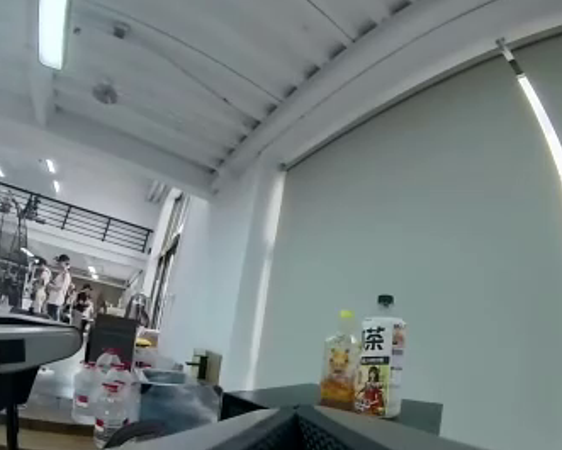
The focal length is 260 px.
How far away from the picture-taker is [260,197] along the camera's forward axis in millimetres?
2301

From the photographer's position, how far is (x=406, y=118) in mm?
1483

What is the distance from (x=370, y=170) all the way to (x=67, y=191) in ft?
19.709

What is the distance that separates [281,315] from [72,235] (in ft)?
17.657

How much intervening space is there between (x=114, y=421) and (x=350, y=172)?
102.06 inches

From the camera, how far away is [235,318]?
5.942 ft

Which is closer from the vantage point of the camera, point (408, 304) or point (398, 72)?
point (408, 304)

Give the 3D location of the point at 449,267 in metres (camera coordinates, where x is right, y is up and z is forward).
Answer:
(0.708, -0.154, 0.948)

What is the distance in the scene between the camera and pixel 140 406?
3.844 ft

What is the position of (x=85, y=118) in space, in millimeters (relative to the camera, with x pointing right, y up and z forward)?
(-2245, 1337, 2614)

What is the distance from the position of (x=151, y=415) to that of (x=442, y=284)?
5.699ft

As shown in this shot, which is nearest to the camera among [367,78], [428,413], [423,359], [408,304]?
[428,413]

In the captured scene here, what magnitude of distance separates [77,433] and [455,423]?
8.884 feet

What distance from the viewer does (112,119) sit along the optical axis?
2.648m

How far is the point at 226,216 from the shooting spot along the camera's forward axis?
2.687 meters

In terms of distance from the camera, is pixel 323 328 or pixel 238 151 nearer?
pixel 323 328

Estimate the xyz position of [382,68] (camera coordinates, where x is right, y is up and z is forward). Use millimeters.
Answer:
(637, 1044, 1547)

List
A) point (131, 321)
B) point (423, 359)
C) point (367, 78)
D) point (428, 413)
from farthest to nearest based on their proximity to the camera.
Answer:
point (131, 321)
point (367, 78)
point (423, 359)
point (428, 413)

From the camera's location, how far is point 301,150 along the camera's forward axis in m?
2.271

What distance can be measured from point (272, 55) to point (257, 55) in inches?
4.68

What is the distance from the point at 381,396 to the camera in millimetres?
359

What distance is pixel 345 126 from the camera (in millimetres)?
1913

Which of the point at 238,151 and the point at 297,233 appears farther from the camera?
the point at 238,151
